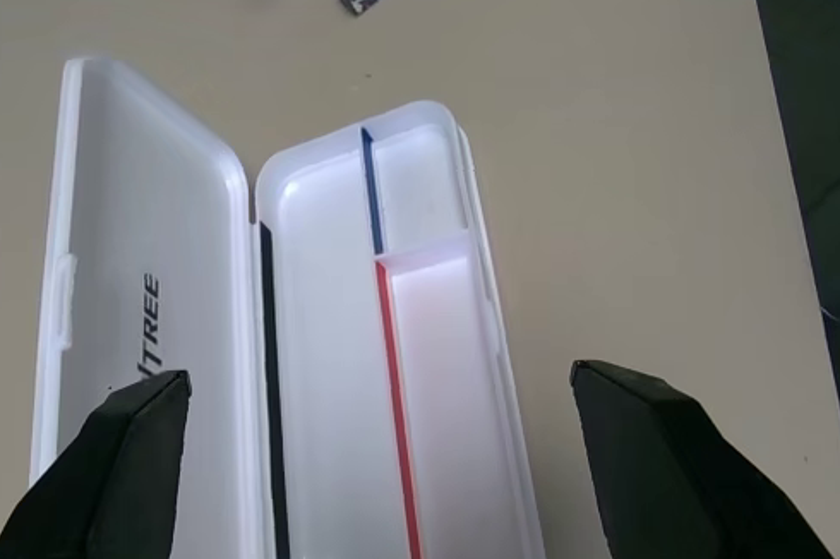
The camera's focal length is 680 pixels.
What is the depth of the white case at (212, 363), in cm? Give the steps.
Actual size ≈ 14.7 cm
Edges: (36, 387), (503, 325)
Apparent size = sqrt((503 - 36)^2 + (387 - 325)^2) = 471 px
Depth = focal length * actual size / apparent size = 680 * 14.7 / 471 = 21.2 cm
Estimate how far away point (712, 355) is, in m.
0.203
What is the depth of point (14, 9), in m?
0.429
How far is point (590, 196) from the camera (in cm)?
23.5
